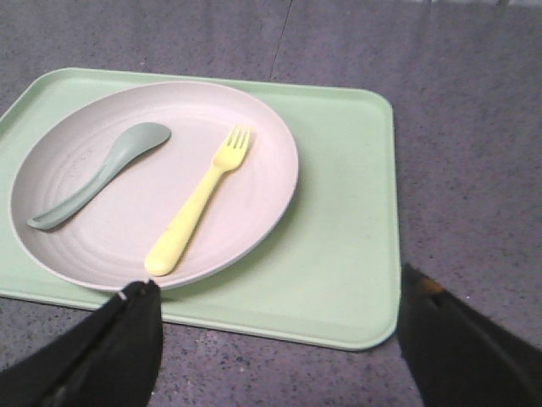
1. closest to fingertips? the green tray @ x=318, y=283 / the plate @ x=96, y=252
the green tray
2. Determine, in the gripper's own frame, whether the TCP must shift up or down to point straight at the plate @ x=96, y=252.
down
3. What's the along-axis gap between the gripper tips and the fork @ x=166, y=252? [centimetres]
17 cm
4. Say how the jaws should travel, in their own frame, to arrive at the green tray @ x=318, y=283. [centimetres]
3 cm right / 9 cm down / 16 cm forward
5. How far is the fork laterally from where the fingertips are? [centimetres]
8 cm left
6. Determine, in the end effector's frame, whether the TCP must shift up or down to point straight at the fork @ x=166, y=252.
down
